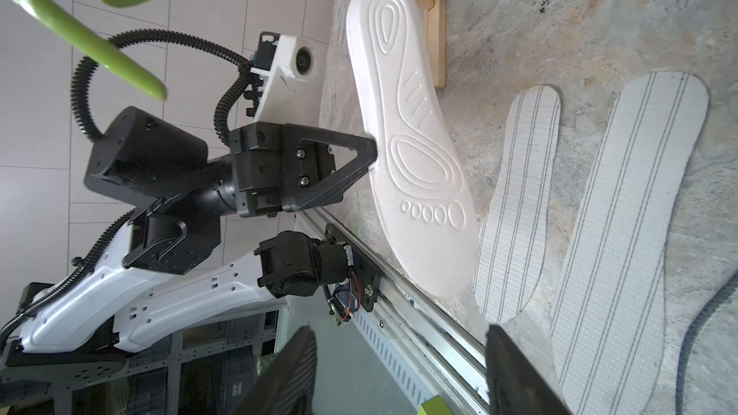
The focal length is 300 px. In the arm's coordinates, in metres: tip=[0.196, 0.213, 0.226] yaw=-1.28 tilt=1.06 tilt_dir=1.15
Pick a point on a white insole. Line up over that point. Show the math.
White insole: pixel (608, 310)
Spot straight below the gripper: (634, 269)
Offset right in the image ≈ -0.020 m
Offset up in the image ≈ -0.032 m
Image right, in the arm's axes = (cos(yaw), sin(yaw)) = (cos(-1.28), sin(-1.28)) = (0.287, -0.958)
Image up, in the arm's axes = (-sin(yaw), cos(yaw)) = (0.958, 0.287)
Move = offset right × image right + offset up × image up = -0.020 × (0.287, -0.958) + (-0.032) × (0.958, 0.287) = (-0.036, 0.010) m
New position = tip + move = (0.196, 0.213) + (-0.036, 0.010) = (0.160, 0.223) m
Distance to move = √((-0.036)² + 0.010²) = 0.037 m
Lined up already (within 0.02 m)? 0.037 ≥ 0.02, so no
